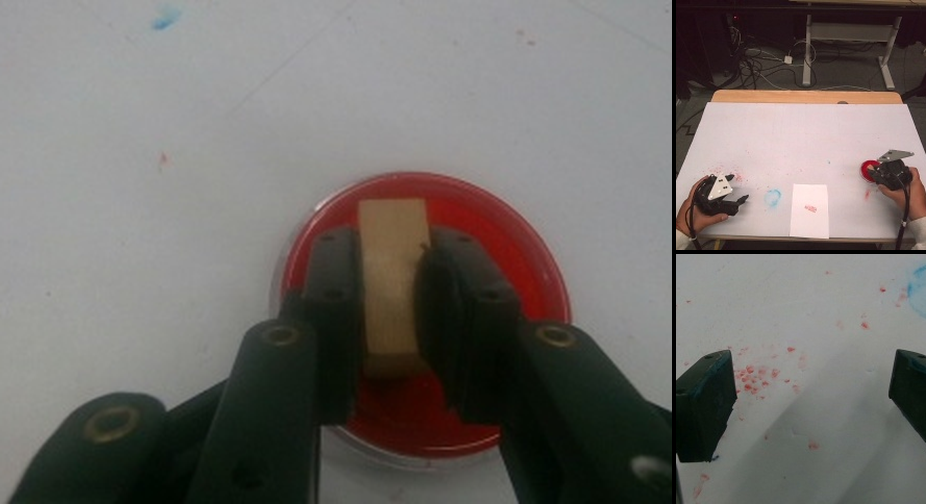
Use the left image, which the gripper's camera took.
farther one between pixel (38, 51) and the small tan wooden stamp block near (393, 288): pixel (38, 51)
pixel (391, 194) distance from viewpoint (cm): 12.8
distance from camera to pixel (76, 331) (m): 0.123
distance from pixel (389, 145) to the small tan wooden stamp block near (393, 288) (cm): 7.5
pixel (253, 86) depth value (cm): 15.8
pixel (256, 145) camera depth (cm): 14.9
